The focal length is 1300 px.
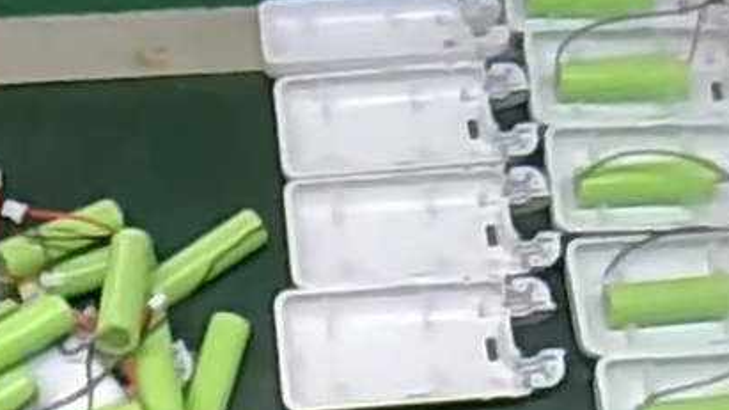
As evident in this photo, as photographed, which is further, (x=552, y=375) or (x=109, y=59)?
(x=109, y=59)

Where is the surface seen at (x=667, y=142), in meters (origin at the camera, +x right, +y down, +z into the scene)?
(0.113, -0.023, 0.498)

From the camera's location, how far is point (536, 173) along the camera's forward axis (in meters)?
0.481

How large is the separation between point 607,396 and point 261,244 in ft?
0.429

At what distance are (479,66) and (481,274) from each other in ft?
0.289

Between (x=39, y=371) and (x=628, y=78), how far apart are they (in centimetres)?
25.1

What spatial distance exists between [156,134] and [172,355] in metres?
0.097

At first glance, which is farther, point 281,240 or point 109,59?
point 109,59

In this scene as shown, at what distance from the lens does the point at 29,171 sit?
0.471 meters

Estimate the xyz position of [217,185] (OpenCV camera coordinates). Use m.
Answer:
(-0.055, -0.007, 0.485)

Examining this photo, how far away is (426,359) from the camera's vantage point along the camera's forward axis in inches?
17.89

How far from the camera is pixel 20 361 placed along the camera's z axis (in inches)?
15.97

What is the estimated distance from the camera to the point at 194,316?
44.9 cm

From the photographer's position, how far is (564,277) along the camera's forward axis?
0.463 meters

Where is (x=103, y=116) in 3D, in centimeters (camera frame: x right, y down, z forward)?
(-9.8, -3.4, 48.4)

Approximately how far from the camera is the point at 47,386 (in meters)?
0.406

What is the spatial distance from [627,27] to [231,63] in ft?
0.512

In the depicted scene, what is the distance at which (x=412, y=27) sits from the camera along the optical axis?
1.736 feet

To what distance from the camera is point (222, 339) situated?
0.445 m

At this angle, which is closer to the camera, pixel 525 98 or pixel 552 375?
pixel 552 375

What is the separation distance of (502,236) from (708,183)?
76 millimetres
